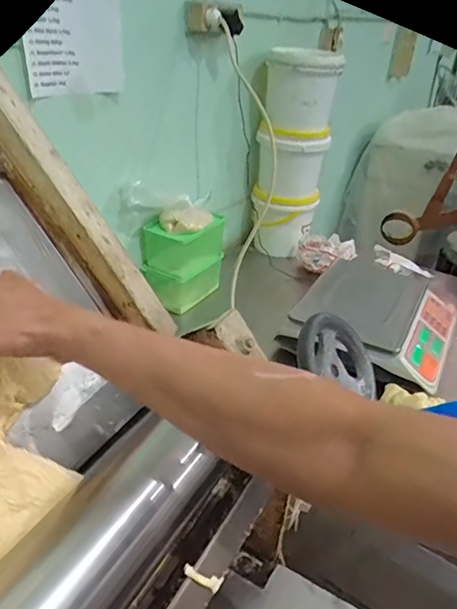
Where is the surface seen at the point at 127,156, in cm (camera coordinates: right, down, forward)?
(-21.5, -31.3, 100.4)

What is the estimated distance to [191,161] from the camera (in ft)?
3.849

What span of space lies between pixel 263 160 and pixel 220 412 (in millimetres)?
1075

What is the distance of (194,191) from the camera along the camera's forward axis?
1218mm

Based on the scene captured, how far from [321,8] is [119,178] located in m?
0.923

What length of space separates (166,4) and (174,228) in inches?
17.17

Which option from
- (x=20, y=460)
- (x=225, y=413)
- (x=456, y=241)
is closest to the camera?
(x=225, y=413)

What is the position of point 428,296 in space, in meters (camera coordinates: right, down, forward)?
(0.471, -0.018, 1.117)

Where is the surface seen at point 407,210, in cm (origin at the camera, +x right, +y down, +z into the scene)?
(79.3, -41.8, 210.4)

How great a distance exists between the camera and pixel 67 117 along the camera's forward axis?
853mm

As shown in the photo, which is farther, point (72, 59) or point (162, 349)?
point (72, 59)

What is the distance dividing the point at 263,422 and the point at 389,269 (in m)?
0.982

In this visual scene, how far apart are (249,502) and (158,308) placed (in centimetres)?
25.7

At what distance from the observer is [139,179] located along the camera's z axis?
104.7cm

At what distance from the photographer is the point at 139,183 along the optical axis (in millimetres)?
1048

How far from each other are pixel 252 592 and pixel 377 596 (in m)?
0.298

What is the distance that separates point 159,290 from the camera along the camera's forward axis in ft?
3.803

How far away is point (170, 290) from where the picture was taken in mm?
1139

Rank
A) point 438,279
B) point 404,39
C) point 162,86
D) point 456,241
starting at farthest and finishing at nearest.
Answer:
point 404,39
point 456,241
point 438,279
point 162,86

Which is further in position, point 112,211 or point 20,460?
point 112,211

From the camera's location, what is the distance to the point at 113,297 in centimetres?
60.8

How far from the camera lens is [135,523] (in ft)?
1.391

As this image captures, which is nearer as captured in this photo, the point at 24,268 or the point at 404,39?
the point at 24,268
